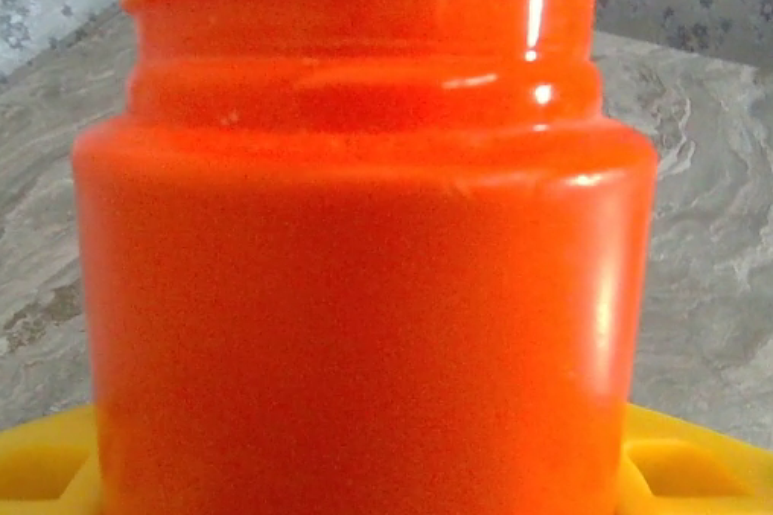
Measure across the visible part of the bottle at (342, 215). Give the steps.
Physical size ≈ 5.3 cm
Edge pixels: (79, 215), (650, 215)
Size in pixels = 650 − 79 = 571 px
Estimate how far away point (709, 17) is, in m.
0.575
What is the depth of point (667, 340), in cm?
33.5
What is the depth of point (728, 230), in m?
0.389
